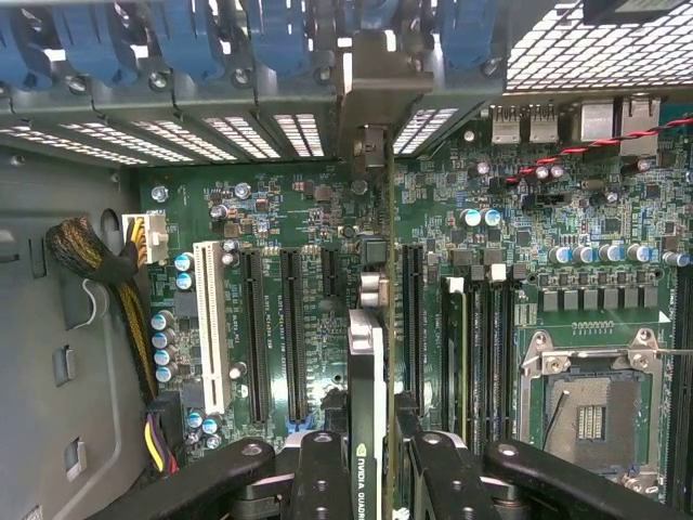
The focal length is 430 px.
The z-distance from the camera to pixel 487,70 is 10.5 centimetres.
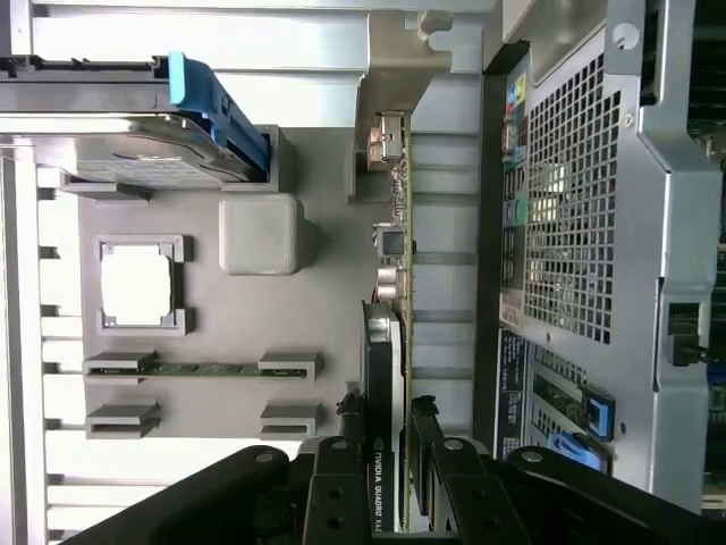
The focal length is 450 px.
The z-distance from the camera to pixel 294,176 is 29.3 centimetres.
